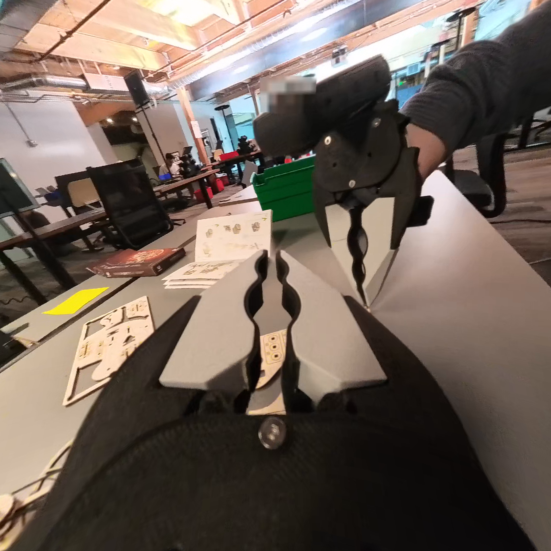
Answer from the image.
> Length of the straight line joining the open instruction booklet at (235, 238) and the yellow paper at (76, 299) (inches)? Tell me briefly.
Somewhere around 13 inches.
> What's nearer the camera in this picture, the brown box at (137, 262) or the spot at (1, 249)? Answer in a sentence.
The closer one is the brown box at (137, 262).
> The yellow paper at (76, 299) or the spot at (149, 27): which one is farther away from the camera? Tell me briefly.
Looks like the spot at (149, 27).
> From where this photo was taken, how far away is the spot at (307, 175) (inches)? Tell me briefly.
Looks like 20 inches.
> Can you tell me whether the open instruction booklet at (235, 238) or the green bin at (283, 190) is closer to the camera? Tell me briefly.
The open instruction booklet, it seems.
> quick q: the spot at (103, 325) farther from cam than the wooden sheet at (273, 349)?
yes
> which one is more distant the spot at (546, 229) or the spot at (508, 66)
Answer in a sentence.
The more distant is the spot at (546, 229).
